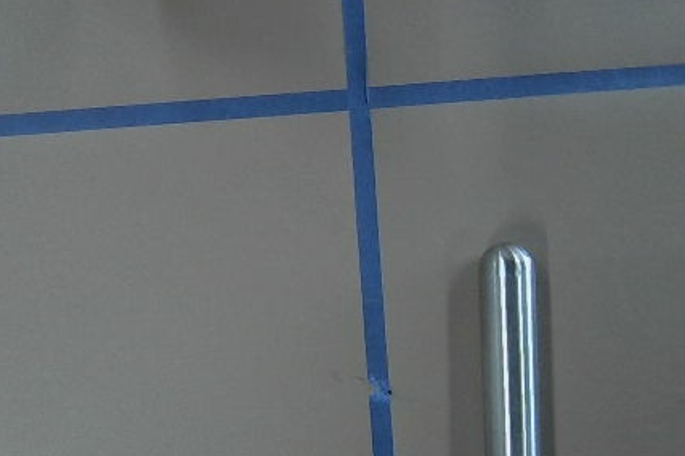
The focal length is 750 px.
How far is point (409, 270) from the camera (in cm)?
34.7
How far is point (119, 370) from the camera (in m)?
0.350
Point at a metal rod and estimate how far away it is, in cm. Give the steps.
Location: (509, 371)
Edges: (486, 439), (537, 437)
Apparent size = √((537 − 486)² + (439 − 437)²) = 51 px
Actual size ≈ 2.3 cm
Depth = focal length × actual size / apparent size = 750 × 2.3 / 51 = 33.8 cm
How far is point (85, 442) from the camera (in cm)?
35.3
